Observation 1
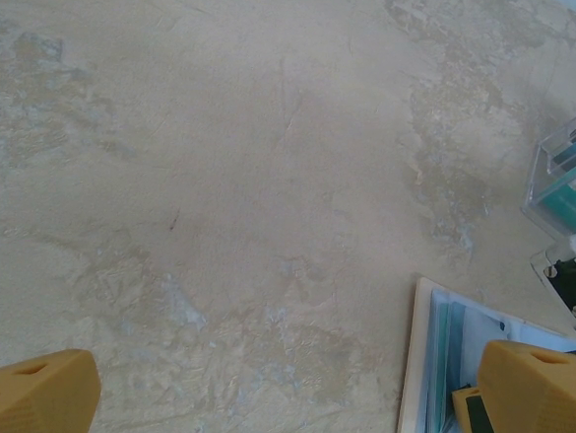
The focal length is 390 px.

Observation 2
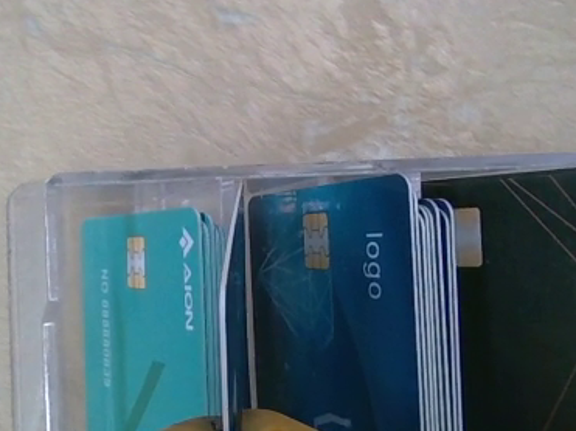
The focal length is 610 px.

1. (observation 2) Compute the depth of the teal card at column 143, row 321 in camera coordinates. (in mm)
112
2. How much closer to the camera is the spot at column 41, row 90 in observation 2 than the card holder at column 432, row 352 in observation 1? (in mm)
96
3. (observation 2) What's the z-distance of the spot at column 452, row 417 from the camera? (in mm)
90
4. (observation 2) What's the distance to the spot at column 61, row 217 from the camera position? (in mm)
153
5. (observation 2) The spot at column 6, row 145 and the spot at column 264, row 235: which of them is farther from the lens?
spot at column 6, row 145
